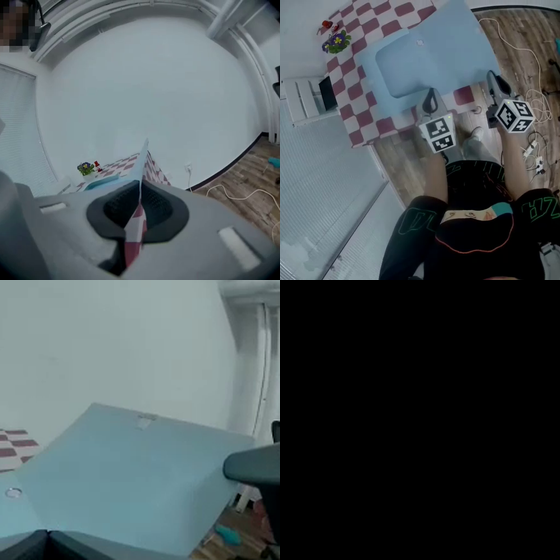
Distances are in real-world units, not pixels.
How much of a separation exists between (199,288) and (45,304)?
1.263 m

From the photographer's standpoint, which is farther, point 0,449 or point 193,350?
point 193,350

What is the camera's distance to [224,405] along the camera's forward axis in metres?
2.093

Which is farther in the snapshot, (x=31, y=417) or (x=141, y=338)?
(x=141, y=338)

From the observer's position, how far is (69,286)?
2.358ft

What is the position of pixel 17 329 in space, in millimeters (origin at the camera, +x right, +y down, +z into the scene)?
(-417, -359, 590)

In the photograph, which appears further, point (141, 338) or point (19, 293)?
point (141, 338)

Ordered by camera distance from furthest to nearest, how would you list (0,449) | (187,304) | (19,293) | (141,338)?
1. (187,304)
2. (141,338)
3. (19,293)
4. (0,449)

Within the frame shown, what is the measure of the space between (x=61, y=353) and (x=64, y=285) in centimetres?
29.7

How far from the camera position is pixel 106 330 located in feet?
2.931

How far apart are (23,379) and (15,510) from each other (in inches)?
22.78

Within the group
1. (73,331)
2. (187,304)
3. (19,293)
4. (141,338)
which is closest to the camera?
(19,293)

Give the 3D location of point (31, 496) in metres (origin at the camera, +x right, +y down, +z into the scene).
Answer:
(-0.163, 0.124, 0.257)

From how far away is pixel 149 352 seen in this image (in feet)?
3.705

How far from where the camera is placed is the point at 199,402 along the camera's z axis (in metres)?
1.664

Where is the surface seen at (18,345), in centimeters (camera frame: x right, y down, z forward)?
(-42.1, -29.6, 60.4)

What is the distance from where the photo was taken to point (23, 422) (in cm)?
66.7

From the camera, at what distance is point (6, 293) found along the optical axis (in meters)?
0.536

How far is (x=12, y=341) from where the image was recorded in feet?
1.914

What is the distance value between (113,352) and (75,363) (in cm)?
21.6

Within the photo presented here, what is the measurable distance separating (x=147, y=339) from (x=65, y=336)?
505mm

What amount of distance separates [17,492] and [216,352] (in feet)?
6.162

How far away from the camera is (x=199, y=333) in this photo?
4.935 ft
